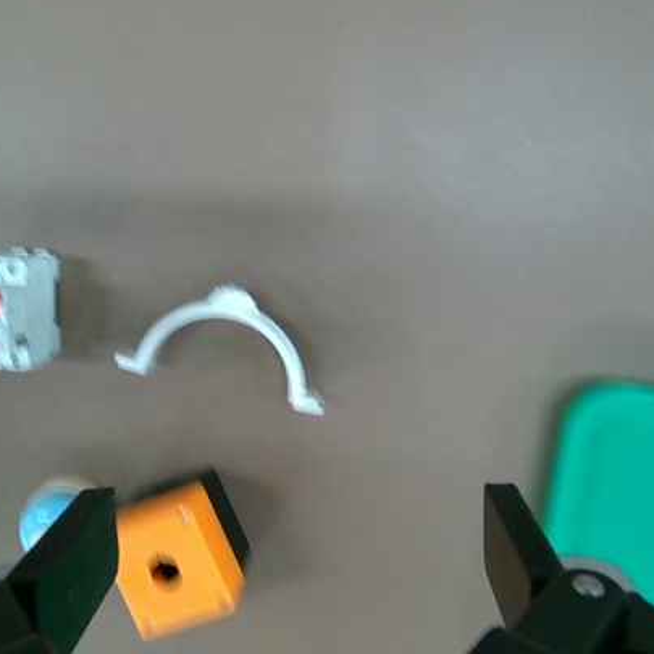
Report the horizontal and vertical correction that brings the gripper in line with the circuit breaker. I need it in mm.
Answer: Left: 207 millimetres / up: 2 millimetres.
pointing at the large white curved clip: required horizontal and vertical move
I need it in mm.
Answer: Left: 66 millimetres / up: 4 millimetres.
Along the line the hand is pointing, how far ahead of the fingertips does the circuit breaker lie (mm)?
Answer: 246 millimetres.
